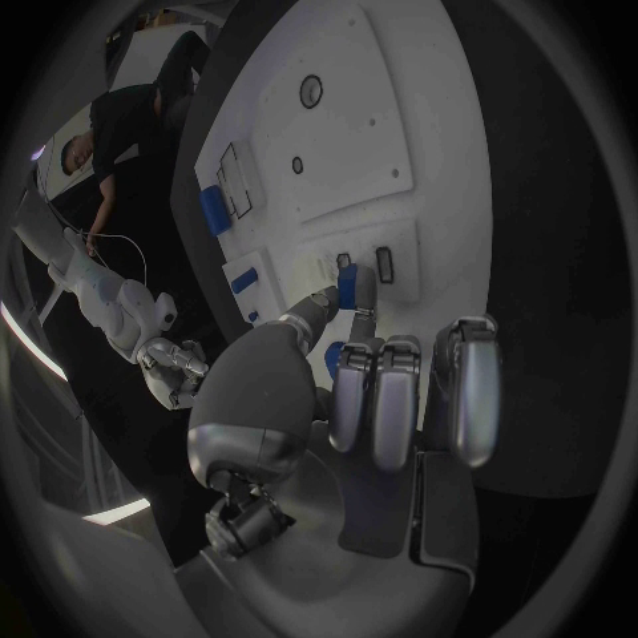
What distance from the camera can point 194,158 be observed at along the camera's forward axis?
0.26m

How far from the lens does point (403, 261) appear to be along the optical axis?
0.403 feet

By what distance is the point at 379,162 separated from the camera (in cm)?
9.9

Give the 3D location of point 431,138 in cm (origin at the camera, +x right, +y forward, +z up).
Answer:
(6.7, 7.8, 9.0)

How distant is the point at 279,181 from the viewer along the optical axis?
6.53 inches

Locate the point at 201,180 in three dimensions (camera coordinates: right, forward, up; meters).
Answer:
(-0.226, 0.257, 0.211)

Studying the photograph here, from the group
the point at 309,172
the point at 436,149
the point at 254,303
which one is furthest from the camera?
the point at 254,303

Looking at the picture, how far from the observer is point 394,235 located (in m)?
0.12

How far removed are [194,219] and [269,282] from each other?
329 millimetres

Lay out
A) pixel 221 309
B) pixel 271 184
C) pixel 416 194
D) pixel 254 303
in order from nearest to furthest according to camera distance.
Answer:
pixel 416 194
pixel 271 184
pixel 254 303
pixel 221 309

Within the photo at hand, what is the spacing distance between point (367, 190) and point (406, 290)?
6.6 centimetres

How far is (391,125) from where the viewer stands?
82 millimetres

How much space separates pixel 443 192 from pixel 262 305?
0.27m

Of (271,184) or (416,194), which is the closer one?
(416,194)

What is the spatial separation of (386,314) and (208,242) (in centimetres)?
42.6

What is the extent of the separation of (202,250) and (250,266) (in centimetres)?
29.3

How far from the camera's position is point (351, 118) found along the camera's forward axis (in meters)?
0.09

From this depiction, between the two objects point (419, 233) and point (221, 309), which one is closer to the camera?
point (419, 233)

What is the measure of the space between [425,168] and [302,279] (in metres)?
0.15

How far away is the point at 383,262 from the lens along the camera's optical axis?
0.13 m

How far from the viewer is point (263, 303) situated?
0.28 m

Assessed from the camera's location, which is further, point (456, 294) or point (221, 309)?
point (221, 309)

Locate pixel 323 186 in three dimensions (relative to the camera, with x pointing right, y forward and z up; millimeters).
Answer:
(1, 132, 87)
